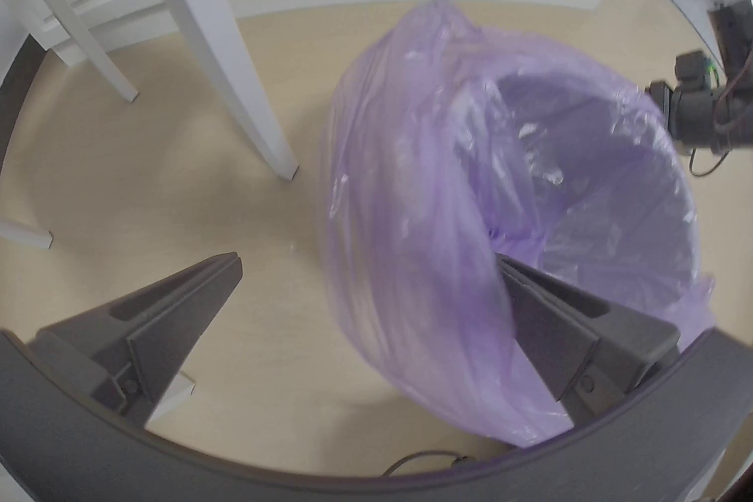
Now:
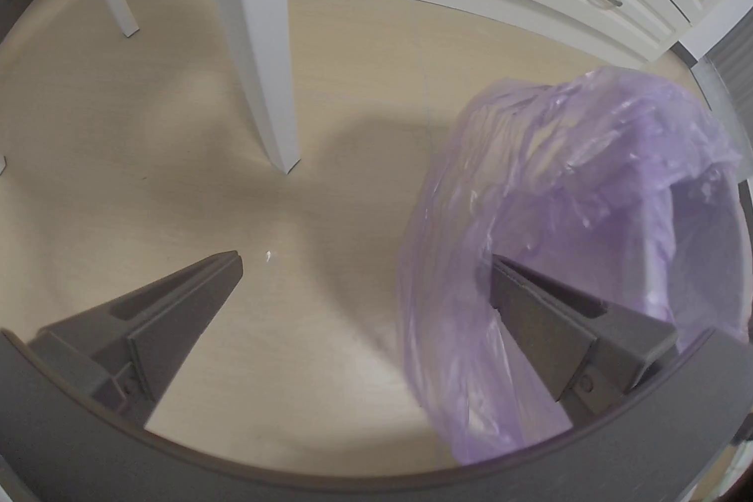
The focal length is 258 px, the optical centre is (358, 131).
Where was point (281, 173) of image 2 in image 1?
[286, 181]
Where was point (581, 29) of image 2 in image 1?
out of view
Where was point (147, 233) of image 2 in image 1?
[193, 256]
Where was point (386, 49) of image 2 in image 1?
[350, 55]
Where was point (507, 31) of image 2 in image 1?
[458, 6]
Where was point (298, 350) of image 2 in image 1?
[332, 317]
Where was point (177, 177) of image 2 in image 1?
[205, 206]
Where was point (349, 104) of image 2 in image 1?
[328, 112]
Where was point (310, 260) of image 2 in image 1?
[325, 243]
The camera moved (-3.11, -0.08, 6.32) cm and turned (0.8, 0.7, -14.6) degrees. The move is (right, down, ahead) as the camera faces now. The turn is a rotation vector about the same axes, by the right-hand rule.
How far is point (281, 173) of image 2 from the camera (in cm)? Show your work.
Same point in image 1: (286, 181)
Lens distortion: small
Without the rotation = (286, 181) rotated by (-0.8, -0.7, 14.6) degrees = (272, 165)
Parallax in x = 272 - 281 = -9 px, too small to triangulate
Depth ≈ 28.1 cm
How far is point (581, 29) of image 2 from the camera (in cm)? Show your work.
Same point in image 1: out of view, so can't triangulate
Depth ≈ 47.5 cm
